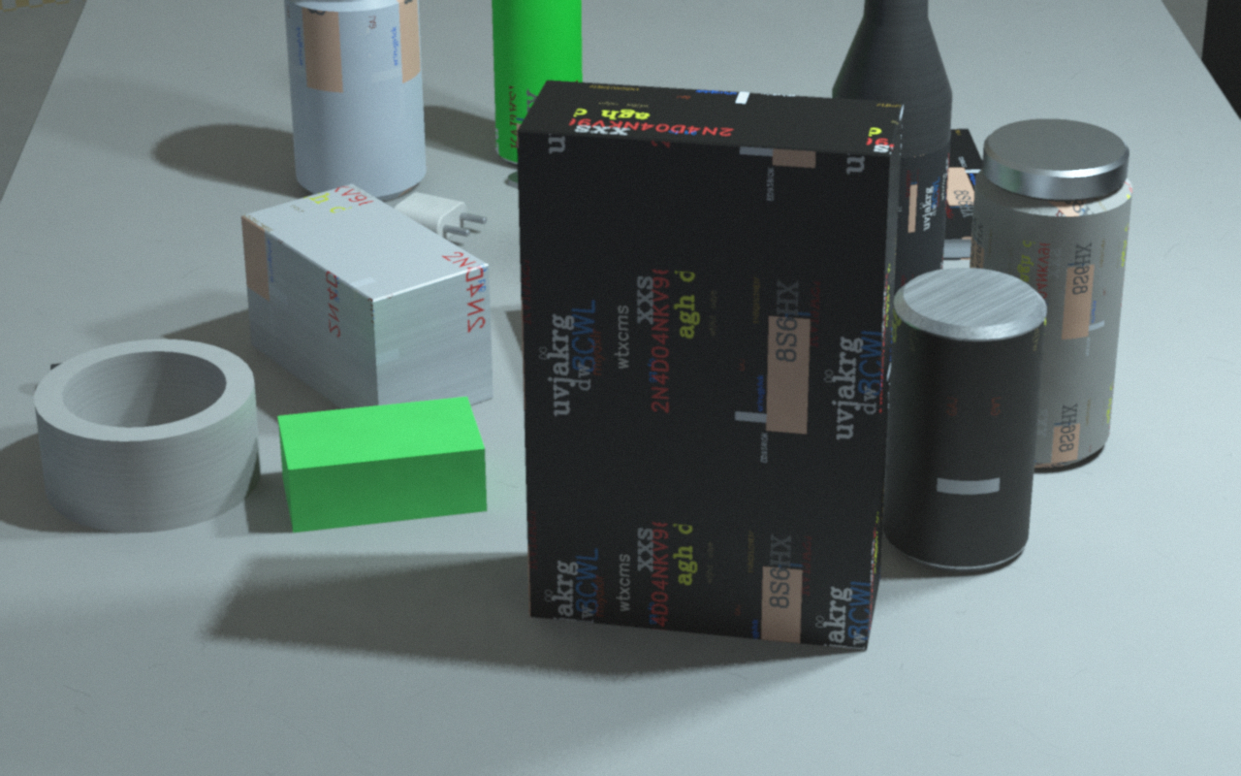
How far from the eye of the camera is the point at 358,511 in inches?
46.69

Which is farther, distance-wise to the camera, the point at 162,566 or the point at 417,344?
the point at 417,344

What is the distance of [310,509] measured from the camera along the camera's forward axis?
1.180 metres

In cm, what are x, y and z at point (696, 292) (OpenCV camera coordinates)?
(3.0, -3.8, 103.2)

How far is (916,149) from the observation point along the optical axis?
127.4 cm

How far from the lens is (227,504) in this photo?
47.24 inches

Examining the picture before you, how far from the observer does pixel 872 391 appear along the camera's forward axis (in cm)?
103.8

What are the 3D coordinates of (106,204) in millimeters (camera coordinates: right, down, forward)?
(-301, -107, 1513)

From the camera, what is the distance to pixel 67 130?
1614mm

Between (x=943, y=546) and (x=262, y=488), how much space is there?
322mm

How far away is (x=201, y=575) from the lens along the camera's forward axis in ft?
3.780

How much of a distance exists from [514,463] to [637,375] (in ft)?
0.651

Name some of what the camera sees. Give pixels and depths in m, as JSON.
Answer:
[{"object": "can", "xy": [963, 418], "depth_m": 1.111}, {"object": "jar", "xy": [1065, 255], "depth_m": 1.174}]

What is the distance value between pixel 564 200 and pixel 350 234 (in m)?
0.293

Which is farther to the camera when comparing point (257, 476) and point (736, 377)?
point (257, 476)

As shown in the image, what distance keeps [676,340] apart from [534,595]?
0.466 feet

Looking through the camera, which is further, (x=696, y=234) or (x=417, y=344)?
(x=417, y=344)

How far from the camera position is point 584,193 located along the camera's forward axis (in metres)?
1.021
